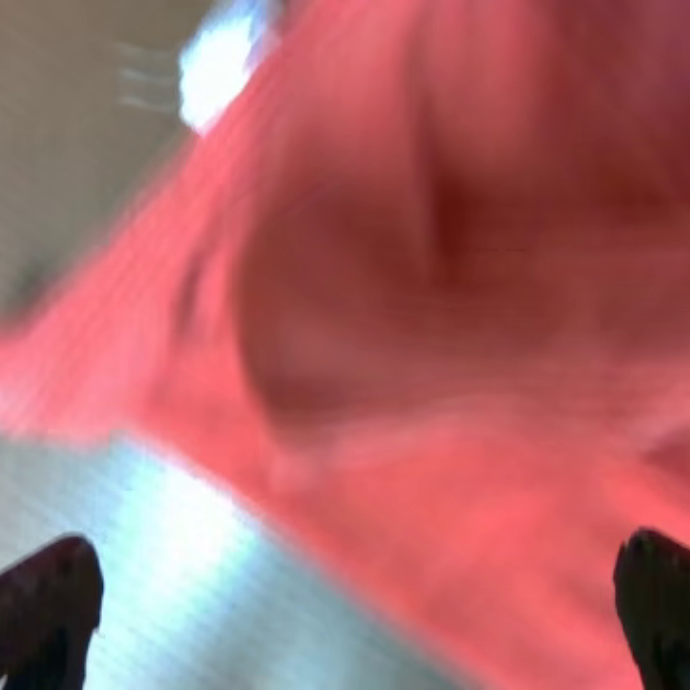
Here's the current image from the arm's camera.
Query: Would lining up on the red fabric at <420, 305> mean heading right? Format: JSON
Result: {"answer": true}
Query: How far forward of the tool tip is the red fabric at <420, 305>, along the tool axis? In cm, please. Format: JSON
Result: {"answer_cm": 8.5}
